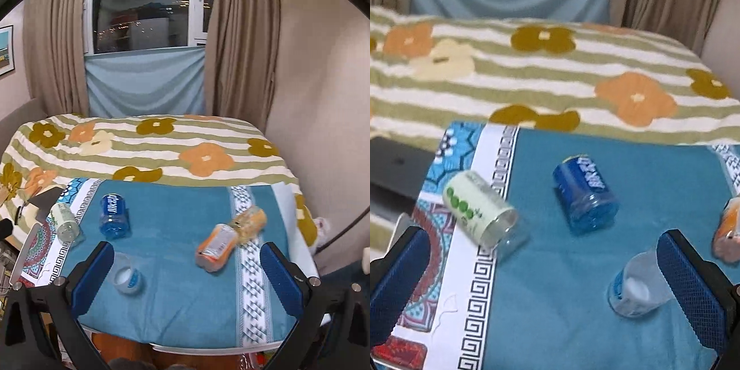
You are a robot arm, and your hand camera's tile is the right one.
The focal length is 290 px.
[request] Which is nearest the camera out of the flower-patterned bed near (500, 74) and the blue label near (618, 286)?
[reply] blue label
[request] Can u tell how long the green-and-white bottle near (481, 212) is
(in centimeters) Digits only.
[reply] 12.3
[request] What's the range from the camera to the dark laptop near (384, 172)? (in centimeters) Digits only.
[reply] 55.8
